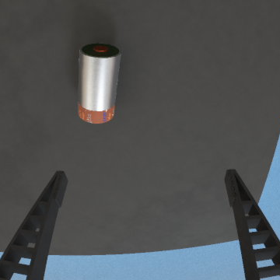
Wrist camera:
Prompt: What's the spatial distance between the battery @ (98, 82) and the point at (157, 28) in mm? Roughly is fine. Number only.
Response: 65

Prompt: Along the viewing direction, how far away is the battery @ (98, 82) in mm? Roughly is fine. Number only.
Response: 186

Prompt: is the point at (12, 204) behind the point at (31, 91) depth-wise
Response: Yes.

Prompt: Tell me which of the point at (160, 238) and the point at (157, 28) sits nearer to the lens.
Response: point at (157, 28)

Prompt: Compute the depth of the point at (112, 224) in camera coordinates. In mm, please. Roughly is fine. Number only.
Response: 387

